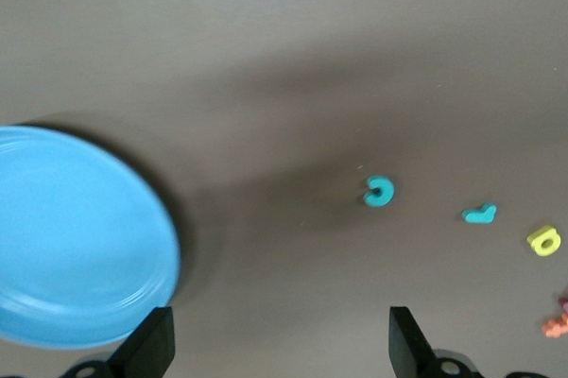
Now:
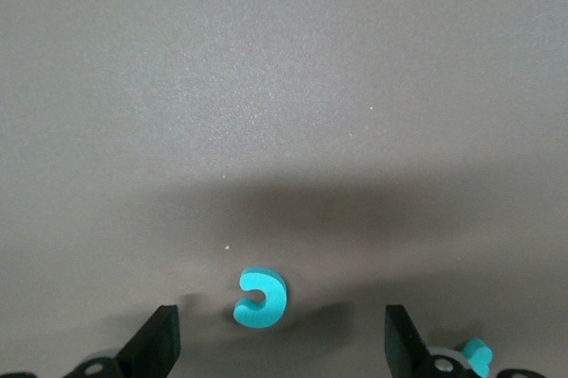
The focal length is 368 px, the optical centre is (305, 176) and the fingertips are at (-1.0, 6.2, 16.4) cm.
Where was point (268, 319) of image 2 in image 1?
[384, 201]
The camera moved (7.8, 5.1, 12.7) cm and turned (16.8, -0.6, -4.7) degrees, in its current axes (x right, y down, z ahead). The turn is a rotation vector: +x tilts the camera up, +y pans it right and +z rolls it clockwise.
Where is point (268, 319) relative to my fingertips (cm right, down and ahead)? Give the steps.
Same point in image 1: (384, 201)
Lens distortion: small
Without the rotation = (384, 201) rotated by (-16.8, 0.6, 4.7) degrees = (387, 322)
Parallax in x = 387 - 268 = 119 px
Pixels from centre = 387 - 305 = 82 px
Depth = (focal length * move right - pixels from centre * move ahead) / parallax = (368 * 7.8 - 82 * 12.7) / 119 = (2870.4 - 1041.4) / 119 = 1829 / 119 = 15.4 cm
Right of the camera = (x - centre x) * depth / focal length = (268 - 305) * 15.4 / 368 = -1.5 cm
Down from the camera = (y - centre y) * depth / focal length = (319 - 176) * 15.4 / 368 = 6.0 cm
Offset = (right, down, depth) - fingertips = (-1.5, 6.0, 15.4) - (-1.0, 6.2, 16.4) = (-0.5, -0.2, -1.0) cm
Is that point where the fingertips would close? yes
